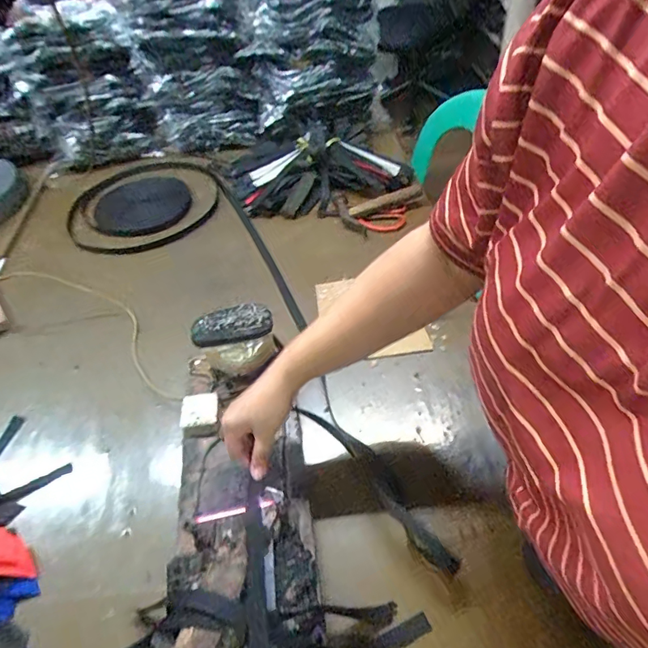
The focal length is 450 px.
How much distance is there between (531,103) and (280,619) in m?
0.46

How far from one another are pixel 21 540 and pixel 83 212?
0.65 m

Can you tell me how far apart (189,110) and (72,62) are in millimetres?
235

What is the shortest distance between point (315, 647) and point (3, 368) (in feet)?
1.99

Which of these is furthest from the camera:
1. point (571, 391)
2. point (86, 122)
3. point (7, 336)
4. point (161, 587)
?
point (86, 122)

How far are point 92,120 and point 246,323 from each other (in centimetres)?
72.9

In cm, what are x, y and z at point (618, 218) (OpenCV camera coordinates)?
(12.6, -4.5, 19.1)

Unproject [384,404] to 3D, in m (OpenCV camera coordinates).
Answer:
(0.083, 0.111, 0.615)

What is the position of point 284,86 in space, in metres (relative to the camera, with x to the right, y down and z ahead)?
(-0.084, -0.502, 0.948)

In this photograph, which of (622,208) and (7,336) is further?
(7,336)

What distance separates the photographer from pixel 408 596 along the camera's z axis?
461mm

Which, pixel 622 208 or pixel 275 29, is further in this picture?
pixel 275 29

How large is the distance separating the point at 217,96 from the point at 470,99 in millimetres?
571

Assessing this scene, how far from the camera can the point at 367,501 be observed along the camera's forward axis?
20.67 inches

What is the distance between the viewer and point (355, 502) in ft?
1.71

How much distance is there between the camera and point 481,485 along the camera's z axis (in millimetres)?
527

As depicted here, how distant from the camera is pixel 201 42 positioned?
0.91 metres

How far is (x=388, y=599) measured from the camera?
459 millimetres

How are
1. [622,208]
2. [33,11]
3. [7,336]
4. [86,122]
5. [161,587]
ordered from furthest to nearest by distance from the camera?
[86,122]
[33,11]
[7,336]
[161,587]
[622,208]

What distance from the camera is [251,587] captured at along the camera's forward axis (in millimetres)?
423

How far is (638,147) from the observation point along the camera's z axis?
7.13 inches

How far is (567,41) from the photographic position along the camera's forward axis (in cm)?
21.5

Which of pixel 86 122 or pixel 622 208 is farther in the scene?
pixel 86 122
